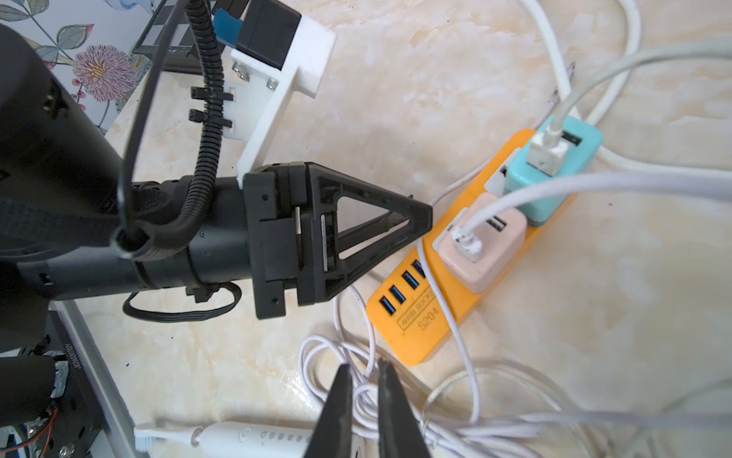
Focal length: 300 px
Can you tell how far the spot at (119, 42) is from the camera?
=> 50.6 cm
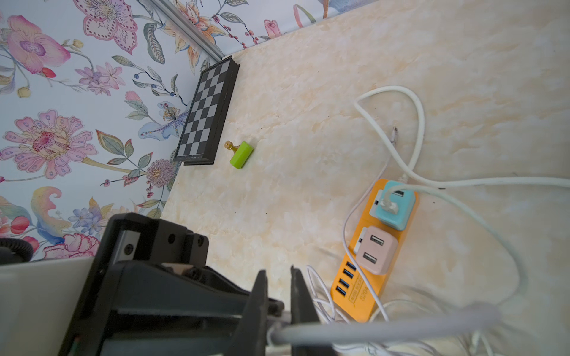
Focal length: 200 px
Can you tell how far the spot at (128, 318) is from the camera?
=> 9.4 cm
